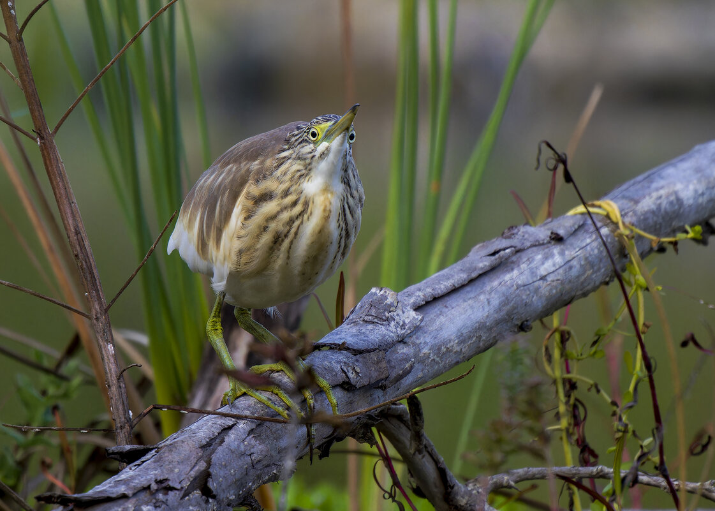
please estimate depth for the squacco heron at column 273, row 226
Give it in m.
0.772 meters

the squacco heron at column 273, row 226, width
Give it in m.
0.132 meters

